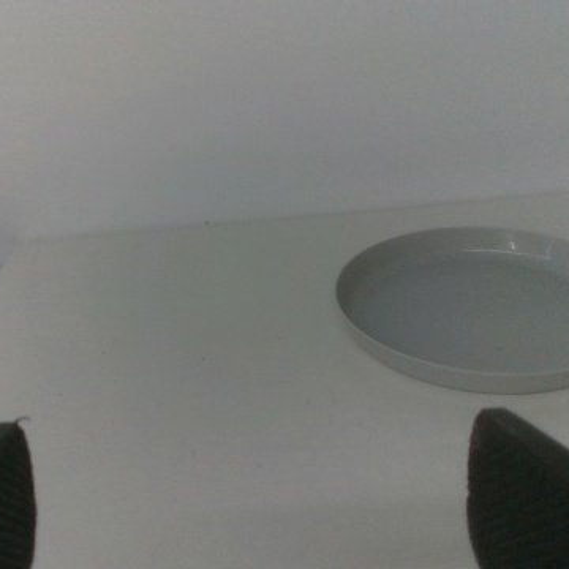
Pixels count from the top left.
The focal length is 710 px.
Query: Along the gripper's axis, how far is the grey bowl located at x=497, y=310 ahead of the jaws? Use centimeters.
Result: About 34.3 centimeters.
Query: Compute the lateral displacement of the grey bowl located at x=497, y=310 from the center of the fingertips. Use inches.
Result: Around 7.0 inches right.
